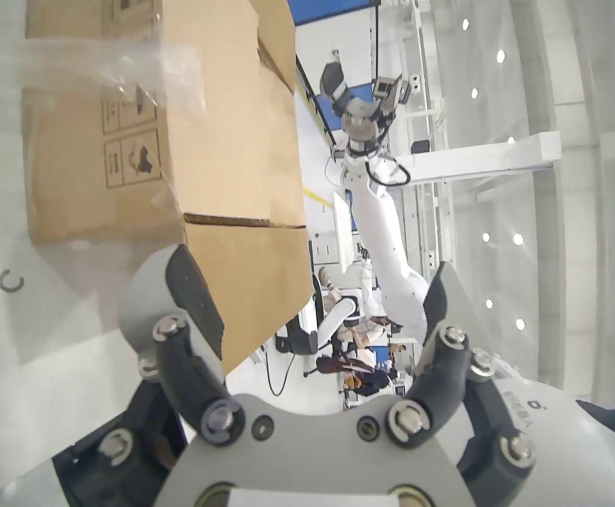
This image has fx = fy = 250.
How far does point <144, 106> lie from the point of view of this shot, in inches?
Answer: 6.3 in
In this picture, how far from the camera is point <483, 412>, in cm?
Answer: 6.9 cm
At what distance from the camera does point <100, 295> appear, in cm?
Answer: 25.6 cm
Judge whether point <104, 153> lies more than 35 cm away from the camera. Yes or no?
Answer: No
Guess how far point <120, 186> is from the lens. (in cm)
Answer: 17.1 cm
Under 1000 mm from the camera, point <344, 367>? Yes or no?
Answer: No
